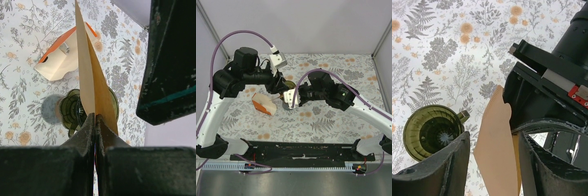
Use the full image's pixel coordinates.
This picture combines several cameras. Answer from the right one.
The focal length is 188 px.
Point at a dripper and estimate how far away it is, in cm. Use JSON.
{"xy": [433, 134], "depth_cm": 39.1}
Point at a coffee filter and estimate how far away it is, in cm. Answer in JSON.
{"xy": [495, 163], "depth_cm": 19.8}
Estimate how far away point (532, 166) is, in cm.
8.7
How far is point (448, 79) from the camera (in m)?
0.572
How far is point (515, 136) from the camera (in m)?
0.188
